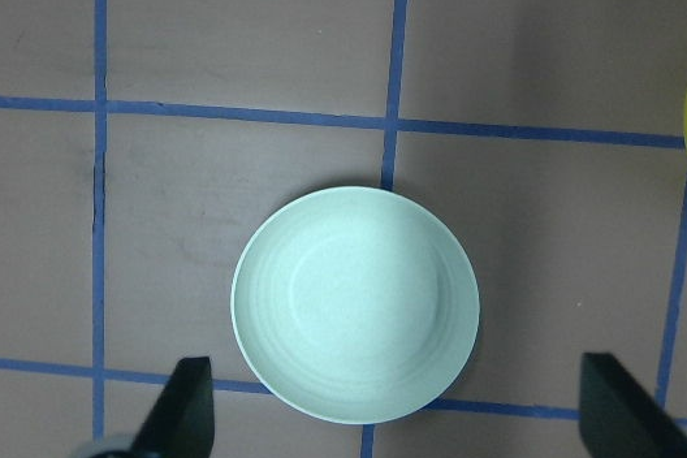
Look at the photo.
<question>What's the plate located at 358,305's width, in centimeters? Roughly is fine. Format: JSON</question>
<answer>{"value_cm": 20}</answer>
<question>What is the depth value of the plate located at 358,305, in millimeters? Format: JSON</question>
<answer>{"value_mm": 505}</answer>
